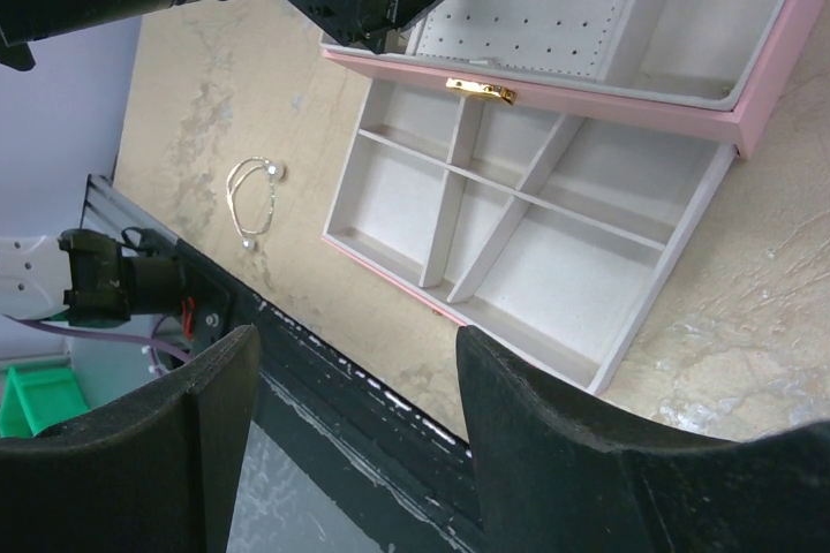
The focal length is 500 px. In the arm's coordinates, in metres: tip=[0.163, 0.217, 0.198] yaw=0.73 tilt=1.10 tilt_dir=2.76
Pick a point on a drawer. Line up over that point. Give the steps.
Drawer: pixel (520, 210)
Going straight down, the gripper lands at: (569, 318)
Offset right in the image ≈ -0.024 m
Offset up in the image ≈ 0.065 m
Image right, in the arm's axes = (cos(yaw), sin(yaw)) = (cos(0.73), sin(0.73)) = (0.745, 0.667)
Image up, in the arm's axes = (-sin(yaw), cos(yaw)) = (-0.667, 0.745)
Move = offset right * image right + offset up * image up = -0.024 * (0.745, 0.667) + 0.065 * (-0.667, 0.745) = (-0.061, 0.032) m
New position = tip + move = (0.163, 0.217) + (-0.061, 0.032) = (0.102, 0.249) m
Distance to move = sqrt((-0.061)^2 + 0.032^2) = 0.069 m
Lined up before the move (within 0.02 m)? 0.069 >= 0.02, so no
